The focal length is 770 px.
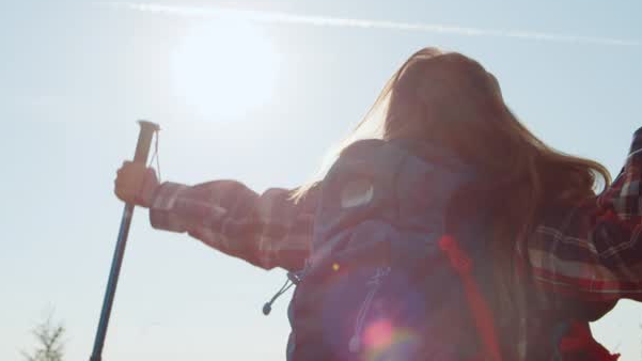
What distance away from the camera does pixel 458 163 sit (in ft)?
6.31

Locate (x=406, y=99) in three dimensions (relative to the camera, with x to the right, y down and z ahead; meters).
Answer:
(0.25, -0.23, 2.23)

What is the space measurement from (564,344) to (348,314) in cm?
56

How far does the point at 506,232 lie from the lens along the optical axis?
188 cm

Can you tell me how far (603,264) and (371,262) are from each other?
0.58 m

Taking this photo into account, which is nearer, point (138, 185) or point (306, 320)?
point (306, 320)

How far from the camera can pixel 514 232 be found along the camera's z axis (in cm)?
190

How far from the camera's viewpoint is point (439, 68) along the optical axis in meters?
2.22

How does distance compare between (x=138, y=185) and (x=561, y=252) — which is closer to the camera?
(x=561, y=252)

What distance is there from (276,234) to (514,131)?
2.97ft

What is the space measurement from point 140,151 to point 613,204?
7.63ft

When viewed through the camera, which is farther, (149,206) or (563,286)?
(149,206)

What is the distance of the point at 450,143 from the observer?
2.06 metres

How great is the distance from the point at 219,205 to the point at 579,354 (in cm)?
140

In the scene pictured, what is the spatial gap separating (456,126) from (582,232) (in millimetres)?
423

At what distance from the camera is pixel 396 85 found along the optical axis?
2.30 meters

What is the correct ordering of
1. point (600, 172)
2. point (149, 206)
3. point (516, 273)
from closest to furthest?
point (516, 273)
point (600, 172)
point (149, 206)

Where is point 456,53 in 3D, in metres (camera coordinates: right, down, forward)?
(0.40, -0.37, 2.28)

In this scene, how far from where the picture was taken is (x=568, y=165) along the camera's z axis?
6.93ft

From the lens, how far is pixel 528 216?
194 centimetres

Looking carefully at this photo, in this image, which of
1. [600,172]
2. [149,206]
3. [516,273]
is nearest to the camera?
[516,273]

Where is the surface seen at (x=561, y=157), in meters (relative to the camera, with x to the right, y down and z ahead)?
(0.65, -0.06, 2.11)

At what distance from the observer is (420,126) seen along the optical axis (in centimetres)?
212
